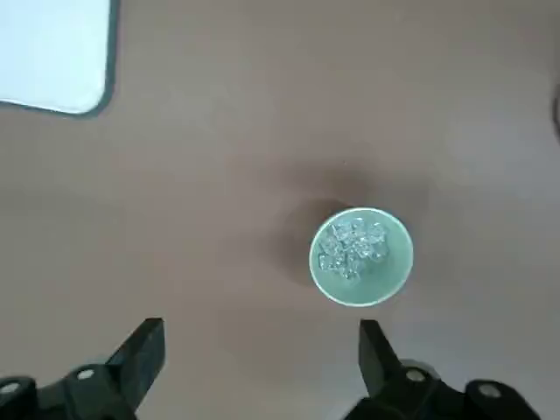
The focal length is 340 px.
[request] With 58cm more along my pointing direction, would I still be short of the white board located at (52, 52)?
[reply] No.
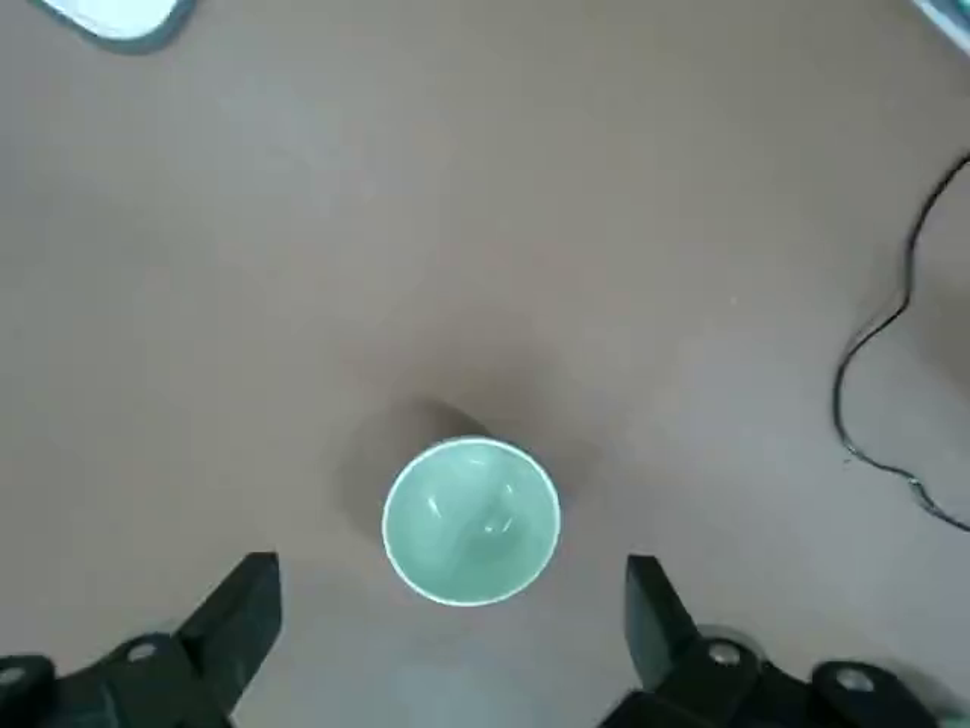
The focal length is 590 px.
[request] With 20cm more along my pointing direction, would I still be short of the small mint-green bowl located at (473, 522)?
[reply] Yes.
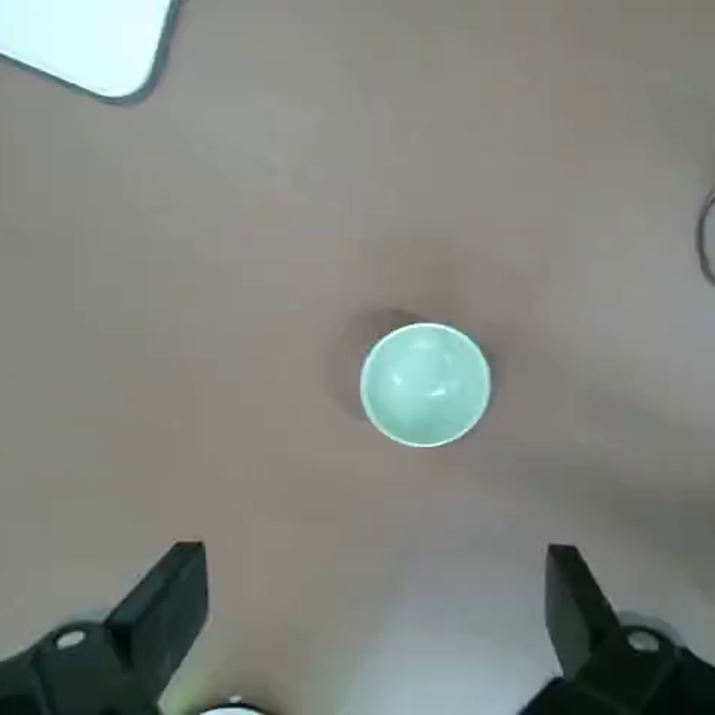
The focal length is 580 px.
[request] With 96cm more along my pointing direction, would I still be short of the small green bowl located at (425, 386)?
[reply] No.
